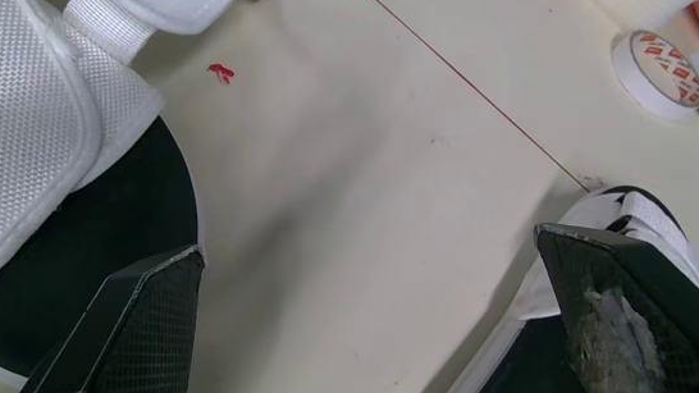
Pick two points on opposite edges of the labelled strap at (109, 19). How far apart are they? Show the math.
Actual size ≈ 1.3 cm
Opposite edges: (93, 40), (119, 7)
Size in pixels = √((119 - 93)² + (40 - 7)²) = 42 px
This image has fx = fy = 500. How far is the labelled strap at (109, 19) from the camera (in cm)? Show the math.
Depth = focal length · actual size / size in pixels = 500 · 1.3 / 42 = 15.5 cm
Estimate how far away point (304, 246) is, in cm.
23.2
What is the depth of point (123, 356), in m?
0.07
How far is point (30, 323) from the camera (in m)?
0.13
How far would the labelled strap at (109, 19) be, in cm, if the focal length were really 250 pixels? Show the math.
Depth = focal length · actual size / size in pixels = 250 · 1.3 / 42 = 7.7 cm
